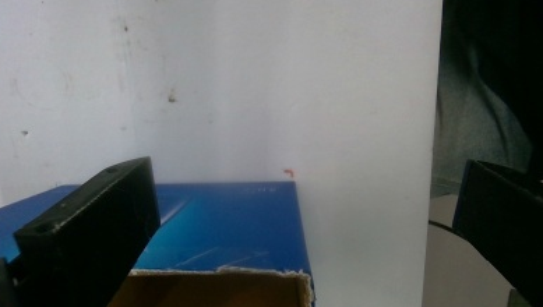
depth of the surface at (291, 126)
0.299 metres.
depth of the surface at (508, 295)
1.008 metres.
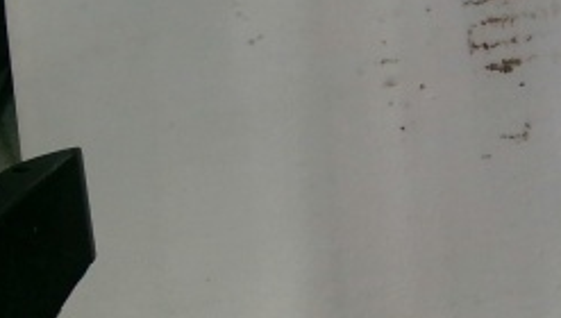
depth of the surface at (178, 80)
0.239 metres.
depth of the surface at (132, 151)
0.241 metres.
